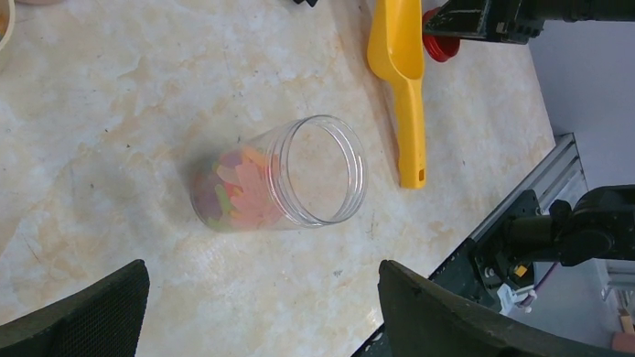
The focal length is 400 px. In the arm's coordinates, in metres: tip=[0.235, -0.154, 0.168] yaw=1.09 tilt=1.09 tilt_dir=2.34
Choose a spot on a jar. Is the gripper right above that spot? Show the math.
Jar: at (285, 182)
Spot straight below the gripper: (147, 270)
Error right in the picture ~ 0.035 m
Error up in the picture ~ 0.045 m
Picture right, in the arm's axes = (cos(yaw), sin(yaw)) = (cos(1.09), sin(1.09)) = (0.462, 0.887)
Picture up, in the arm's axes = (-sin(yaw), cos(yaw)) = (-0.887, 0.462)
Move = error right * picture right + error up * picture up = 0.035 * (0.462, 0.887) + 0.045 * (-0.887, 0.462) = (-0.024, 0.052) m
New position = tip + move = (0.235, -0.154) + (-0.024, 0.052) = (0.211, -0.102) m
Length of the move = sqrt((-0.024)**2 + 0.052**2) = 0.057 m
Lined up (within 0.02 m)? 0.057 >= 0.02, so no
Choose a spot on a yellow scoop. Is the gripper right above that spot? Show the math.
Yellow scoop: at (395, 54)
Spot straight below the gripper: (147, 270)
Error right in the picture ~ 0.228 m
Error up in the picture ~ 0.217 m
Picture right, in the arm's axes = (cos(yaw), sin(yaw)) = (cos(1.09), sin(1.09)) = (0.462, 0.887)
Picture up, in the arm's axes = (-sin(yaw), cos(yaw)) = (-0.887, 0.462)
Move = error right * picture right + error up * picture up = 0.228 * (0.462, 0.887) + 0.217 * (-0.887, 0.462) = (-0.087, 0.302) m
New position = tip + move = (0.235, -0.154) + (-0.087, 0.302) = (0.148, 0.148) m
Length of the move = sqrt((-0.087)**2 + 0.302**2) = 0.314 m
Lined up (within 0.02 m)? 0.314 >= 0.02, so no
